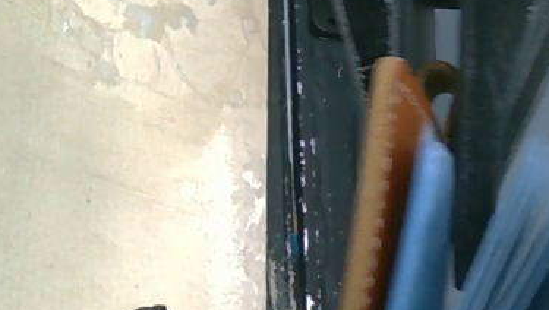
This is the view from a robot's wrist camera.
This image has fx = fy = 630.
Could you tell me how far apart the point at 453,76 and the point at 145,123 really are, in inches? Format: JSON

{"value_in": 12.3}

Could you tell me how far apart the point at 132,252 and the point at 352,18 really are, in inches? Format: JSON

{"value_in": 11.4}

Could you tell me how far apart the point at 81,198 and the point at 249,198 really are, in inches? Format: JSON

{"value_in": 4.0}

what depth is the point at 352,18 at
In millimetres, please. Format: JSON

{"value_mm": 127}

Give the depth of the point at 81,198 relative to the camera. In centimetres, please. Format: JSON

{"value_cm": 38.8}

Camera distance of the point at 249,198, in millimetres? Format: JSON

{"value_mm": 426}

